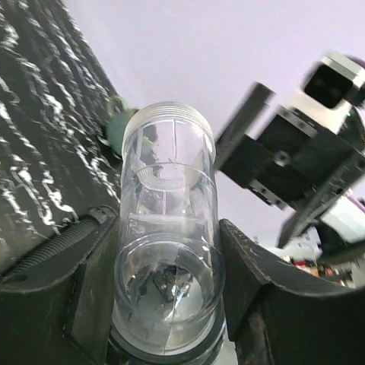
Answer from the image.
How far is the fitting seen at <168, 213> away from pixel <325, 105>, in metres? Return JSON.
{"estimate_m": 0.253}
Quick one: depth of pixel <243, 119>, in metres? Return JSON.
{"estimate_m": 0.300}
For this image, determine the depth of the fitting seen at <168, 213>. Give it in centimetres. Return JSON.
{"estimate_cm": 12.2}
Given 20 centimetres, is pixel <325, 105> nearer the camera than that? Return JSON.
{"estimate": false}
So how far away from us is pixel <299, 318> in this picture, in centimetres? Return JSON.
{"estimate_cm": 5.3}
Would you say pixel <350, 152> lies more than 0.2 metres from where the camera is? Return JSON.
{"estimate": true}
